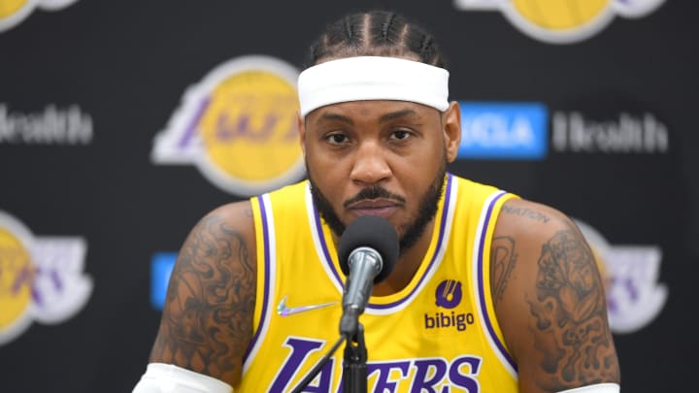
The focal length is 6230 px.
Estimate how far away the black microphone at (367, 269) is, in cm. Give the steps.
Edge pixels: (354, 219), (354, 334)
Physical size across the line of sight ≈ 11.5 cm
Size in pixels = 334 − 219 = 115 px
Depth = focal length × physical size / size in pixels = 6230 × 11.5 / 115 = 623.0 cm
